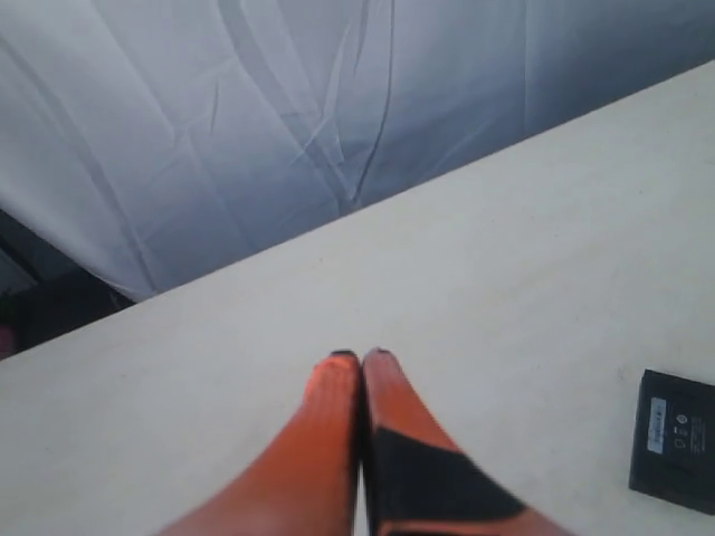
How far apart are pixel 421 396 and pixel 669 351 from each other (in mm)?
200

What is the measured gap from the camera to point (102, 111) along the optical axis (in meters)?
0.534

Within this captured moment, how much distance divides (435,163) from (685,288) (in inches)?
13.78

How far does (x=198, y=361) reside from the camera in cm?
53.0

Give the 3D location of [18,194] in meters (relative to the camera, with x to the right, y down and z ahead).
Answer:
(-0.332, -0.048, 0.547)

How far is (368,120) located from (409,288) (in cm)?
23.1

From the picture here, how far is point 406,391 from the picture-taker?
0.097 m

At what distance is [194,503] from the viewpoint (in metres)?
0.443

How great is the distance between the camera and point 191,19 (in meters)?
0.508

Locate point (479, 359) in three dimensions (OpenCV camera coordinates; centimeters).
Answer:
(10.7, 10.0, 47.6)

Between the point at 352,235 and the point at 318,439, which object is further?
the point at 352,235

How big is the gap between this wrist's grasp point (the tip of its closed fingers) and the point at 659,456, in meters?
0.343

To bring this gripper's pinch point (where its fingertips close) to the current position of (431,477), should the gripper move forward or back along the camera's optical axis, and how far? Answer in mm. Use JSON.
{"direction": "back", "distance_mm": 49}

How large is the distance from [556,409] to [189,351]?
33.8cm

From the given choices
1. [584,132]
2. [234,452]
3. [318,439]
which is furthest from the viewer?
[584,132]

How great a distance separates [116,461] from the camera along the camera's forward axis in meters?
0.479

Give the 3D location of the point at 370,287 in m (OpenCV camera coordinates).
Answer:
(0.015, 0.044, 0.548)

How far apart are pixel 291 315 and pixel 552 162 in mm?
331

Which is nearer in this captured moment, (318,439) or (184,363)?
(318,439)

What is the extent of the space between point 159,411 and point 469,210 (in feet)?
1.198

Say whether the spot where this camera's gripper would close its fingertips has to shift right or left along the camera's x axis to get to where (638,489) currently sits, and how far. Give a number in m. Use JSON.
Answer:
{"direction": "right", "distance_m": 0.193}

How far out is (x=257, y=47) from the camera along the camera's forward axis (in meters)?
0.551

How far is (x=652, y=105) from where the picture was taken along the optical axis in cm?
64.0

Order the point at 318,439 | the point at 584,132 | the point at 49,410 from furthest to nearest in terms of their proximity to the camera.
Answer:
1. the point at 584,132
2. the point at 49,410
3. the point at 318,439

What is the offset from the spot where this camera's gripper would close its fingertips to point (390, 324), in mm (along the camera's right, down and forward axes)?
(31, 44, 396)

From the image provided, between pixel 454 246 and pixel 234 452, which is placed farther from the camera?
pixel 454 246

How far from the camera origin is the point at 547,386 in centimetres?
44.7
